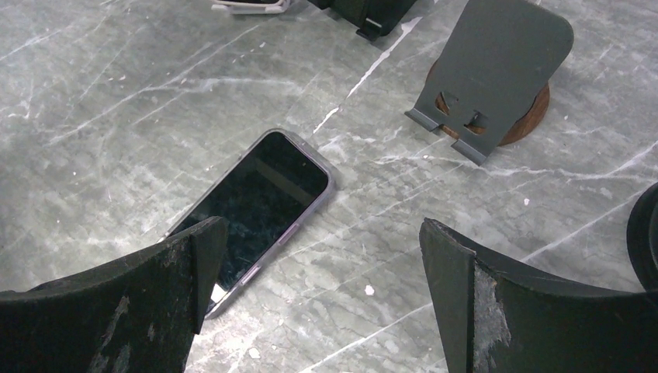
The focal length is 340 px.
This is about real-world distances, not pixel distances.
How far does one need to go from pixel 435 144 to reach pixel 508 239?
88 mm

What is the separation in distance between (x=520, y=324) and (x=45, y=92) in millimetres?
447

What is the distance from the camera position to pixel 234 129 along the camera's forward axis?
0.969 feet

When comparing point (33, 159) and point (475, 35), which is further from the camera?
point (33, 159)

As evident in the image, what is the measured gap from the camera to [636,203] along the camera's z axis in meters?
0.232

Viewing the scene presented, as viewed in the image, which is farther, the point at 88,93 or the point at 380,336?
the point at 88,93

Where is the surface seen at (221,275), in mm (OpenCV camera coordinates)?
(-85, 67, 250)

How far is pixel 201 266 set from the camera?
0.123 metres

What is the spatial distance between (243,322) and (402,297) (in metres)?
0.118

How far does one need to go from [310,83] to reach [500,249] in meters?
0.203

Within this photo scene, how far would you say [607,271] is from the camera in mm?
224

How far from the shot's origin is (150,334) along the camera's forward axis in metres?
0.090

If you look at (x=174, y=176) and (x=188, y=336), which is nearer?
(x=188, y=336)

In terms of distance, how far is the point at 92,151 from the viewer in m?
0.311

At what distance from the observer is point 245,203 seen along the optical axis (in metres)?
0.264

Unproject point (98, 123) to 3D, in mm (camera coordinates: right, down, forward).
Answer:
(-226, -58, 319)

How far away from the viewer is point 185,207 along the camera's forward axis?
0.924 feet
